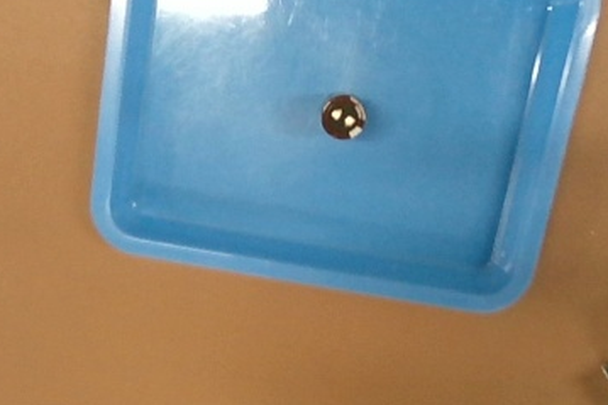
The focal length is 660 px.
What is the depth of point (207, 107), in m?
0.496
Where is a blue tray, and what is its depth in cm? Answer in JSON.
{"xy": [261, 7], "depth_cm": 48.0}
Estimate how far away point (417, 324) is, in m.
0.533
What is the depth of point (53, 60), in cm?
49.1
